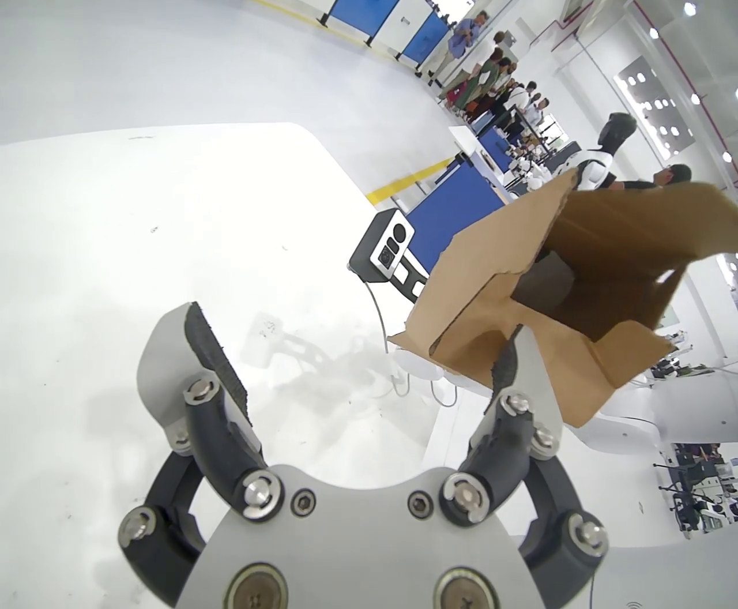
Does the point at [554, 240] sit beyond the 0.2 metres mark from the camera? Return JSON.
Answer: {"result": false}
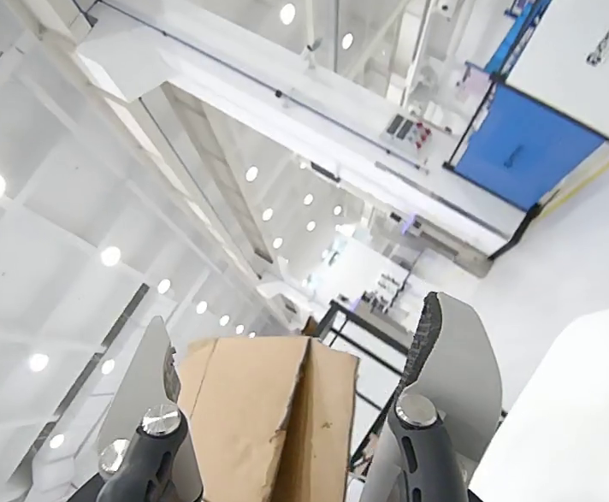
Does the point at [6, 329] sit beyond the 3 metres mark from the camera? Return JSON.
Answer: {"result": true}
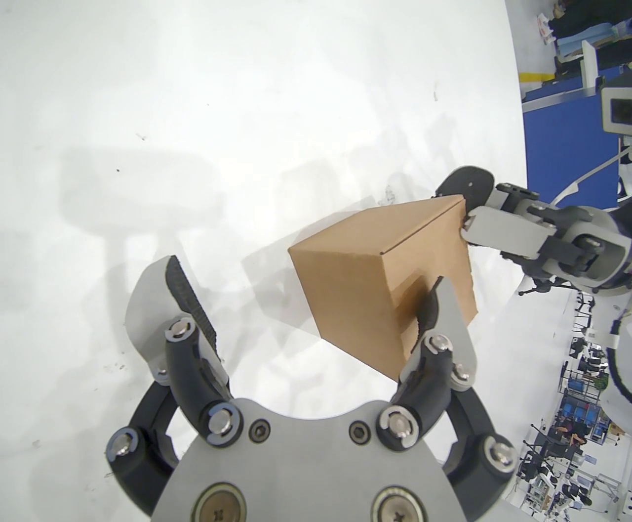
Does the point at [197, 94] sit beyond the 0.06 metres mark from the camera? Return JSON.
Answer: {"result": true}
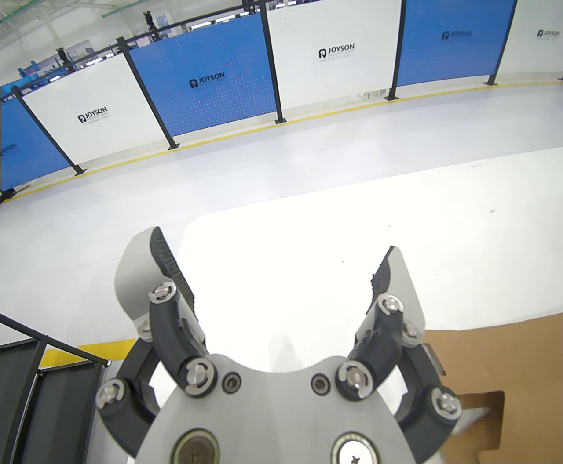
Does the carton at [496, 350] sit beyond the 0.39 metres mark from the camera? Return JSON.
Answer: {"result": false}
